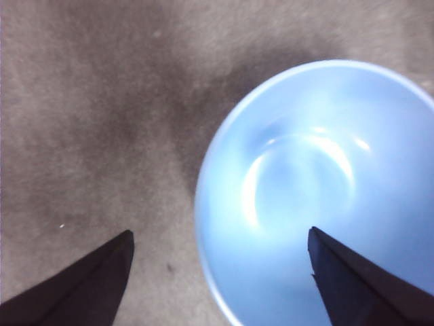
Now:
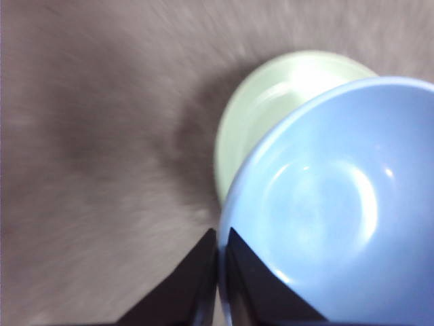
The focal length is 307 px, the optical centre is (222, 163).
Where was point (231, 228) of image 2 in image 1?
on the gripper
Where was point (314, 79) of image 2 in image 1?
out of view
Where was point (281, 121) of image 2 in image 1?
moved
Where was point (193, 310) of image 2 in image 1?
on the gripper
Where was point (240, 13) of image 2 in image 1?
out of view
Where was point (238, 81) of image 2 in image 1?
out of view
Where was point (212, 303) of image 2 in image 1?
on the gripper
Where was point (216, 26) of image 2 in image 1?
out of view
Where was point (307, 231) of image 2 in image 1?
out of view
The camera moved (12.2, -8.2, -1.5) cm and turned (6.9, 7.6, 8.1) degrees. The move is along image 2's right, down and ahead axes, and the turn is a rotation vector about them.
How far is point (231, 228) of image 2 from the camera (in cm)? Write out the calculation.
Same point in image 1: it moves with the camera, so can't triangulate
Depth ~ 12.0 cm
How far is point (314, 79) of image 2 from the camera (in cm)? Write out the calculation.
Same point in image 1: out of view, so can't triangulate
Depth ~ 28.5 cm
